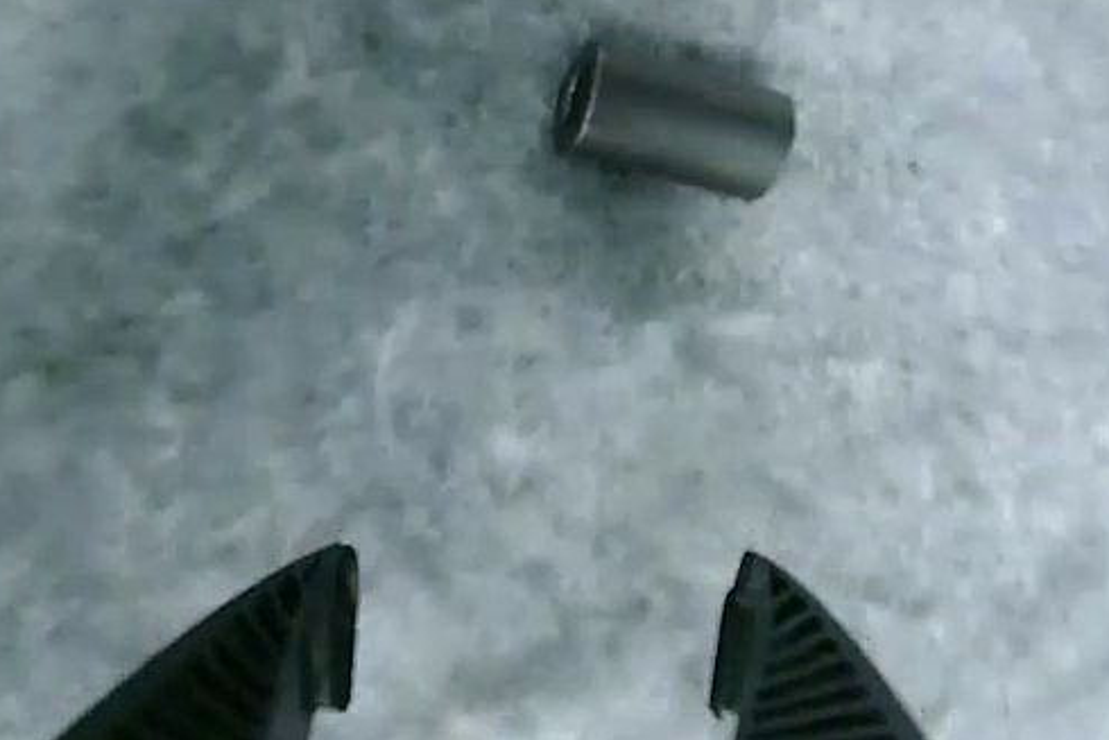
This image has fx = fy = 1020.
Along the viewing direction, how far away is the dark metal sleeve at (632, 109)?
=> 0.149 metres
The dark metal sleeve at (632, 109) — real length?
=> 0.035 metres
